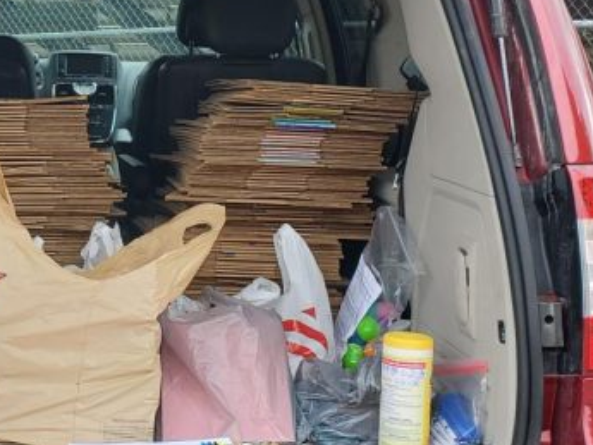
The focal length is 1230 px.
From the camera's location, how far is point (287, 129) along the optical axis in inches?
133

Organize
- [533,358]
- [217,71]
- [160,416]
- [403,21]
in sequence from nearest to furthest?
[533,358] → [160,416] → [403,21] → [217,71]

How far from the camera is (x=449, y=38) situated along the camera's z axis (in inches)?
110

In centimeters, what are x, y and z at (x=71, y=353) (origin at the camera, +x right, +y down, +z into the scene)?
(-46, 27, 248)

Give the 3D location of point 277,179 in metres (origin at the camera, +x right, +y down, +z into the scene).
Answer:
(-0.05, -0.12, 3.41)

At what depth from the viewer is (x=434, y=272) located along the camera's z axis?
2.97 metres

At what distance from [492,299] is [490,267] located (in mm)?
68

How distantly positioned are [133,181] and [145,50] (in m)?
1.18

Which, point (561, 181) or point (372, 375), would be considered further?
point (372, 375)

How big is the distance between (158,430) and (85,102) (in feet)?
4.01

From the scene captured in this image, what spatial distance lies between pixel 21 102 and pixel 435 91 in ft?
3.80

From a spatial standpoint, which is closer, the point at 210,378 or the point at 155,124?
the point at 210,378

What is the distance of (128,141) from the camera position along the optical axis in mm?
4628

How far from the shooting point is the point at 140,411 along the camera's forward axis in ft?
8.37

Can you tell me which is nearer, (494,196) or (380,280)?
(494,196)

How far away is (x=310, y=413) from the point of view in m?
2.87

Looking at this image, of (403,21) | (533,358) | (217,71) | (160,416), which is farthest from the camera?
(217,71)

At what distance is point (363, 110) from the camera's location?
3324 millimetres

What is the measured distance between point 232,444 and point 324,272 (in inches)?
41.2

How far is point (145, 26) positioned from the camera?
5199 mm

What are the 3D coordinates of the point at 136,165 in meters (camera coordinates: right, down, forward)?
(-0.57, -0.20, 4.33)

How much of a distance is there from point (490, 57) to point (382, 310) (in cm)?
80

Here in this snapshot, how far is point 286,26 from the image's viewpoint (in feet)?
13.3
